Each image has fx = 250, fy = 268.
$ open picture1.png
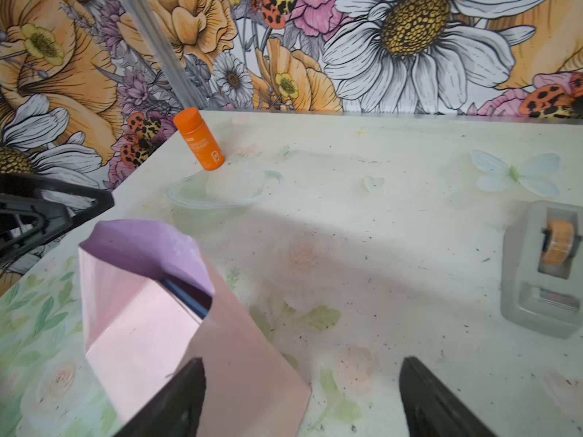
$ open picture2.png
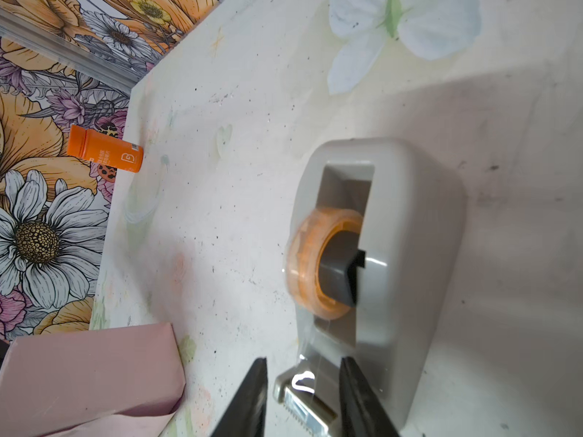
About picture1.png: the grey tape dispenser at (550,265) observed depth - 0.218 metres
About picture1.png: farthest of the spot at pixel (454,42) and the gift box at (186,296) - The spot at pixel (454,42)
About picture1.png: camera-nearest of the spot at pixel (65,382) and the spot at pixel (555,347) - The spot at pixel (555,347)
